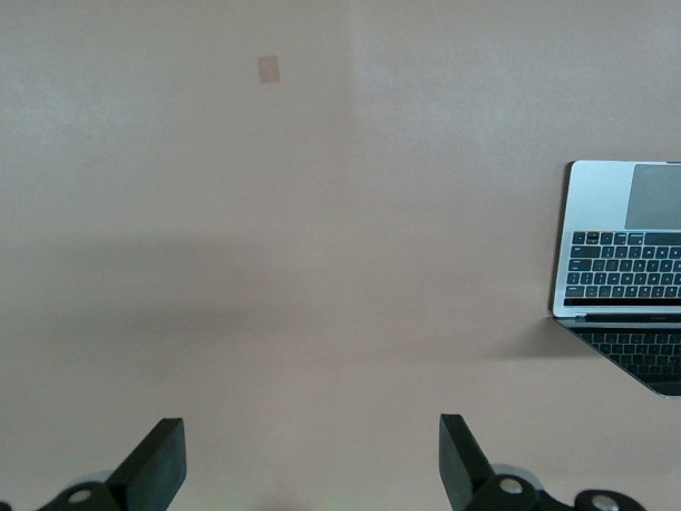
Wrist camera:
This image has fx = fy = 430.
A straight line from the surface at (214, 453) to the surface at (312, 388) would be 0.177 m long.
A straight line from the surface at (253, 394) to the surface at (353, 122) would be 0.391 m long.
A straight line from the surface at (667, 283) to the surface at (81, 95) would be 0.794 m long.
